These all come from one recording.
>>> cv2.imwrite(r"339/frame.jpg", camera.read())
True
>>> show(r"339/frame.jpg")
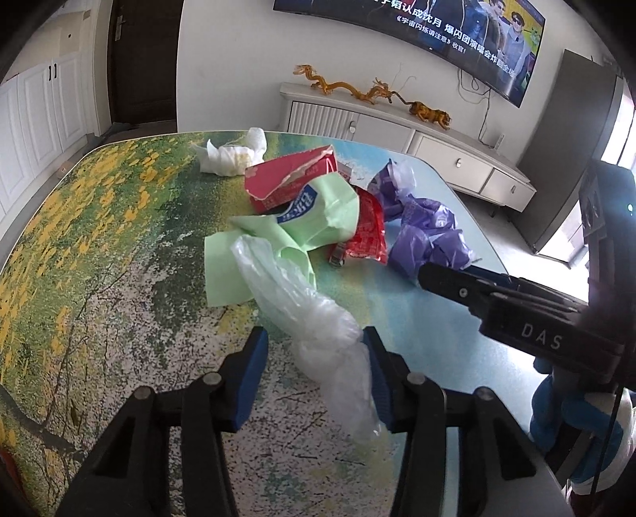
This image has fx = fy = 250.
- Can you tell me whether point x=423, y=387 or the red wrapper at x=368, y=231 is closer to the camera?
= point x=423, y=387
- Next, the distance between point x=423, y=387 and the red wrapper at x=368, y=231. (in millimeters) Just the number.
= 119
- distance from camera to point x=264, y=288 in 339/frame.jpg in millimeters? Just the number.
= 118
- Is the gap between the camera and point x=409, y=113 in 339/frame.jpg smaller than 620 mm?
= no
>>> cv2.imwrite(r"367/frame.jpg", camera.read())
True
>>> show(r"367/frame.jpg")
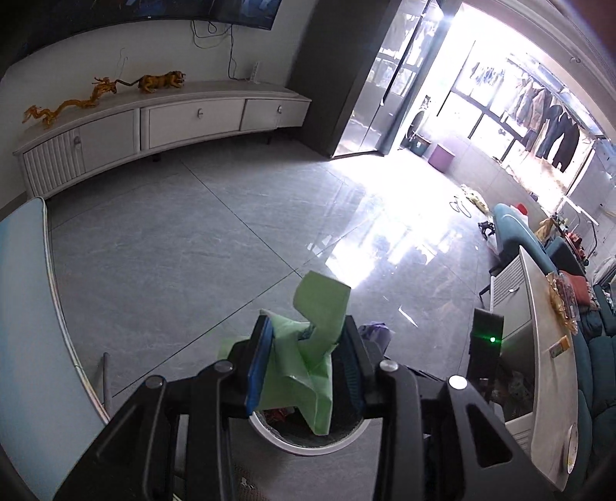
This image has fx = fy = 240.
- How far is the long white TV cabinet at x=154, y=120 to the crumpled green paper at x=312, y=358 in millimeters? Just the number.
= 1177
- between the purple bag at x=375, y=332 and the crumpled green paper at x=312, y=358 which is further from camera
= purple bag
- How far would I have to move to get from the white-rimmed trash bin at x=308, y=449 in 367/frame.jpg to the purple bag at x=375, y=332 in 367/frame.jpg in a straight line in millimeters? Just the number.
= 233
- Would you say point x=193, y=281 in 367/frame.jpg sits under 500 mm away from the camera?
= no
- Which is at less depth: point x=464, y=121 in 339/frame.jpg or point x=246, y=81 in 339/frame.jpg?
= point x=246, y=81 in 339/frame.jpg
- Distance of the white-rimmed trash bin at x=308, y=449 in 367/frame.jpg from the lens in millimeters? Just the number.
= 279
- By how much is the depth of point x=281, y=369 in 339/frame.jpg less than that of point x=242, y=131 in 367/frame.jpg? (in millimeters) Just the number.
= 1122
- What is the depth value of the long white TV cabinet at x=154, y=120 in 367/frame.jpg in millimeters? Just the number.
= 777
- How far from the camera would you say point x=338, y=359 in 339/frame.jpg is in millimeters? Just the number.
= 106
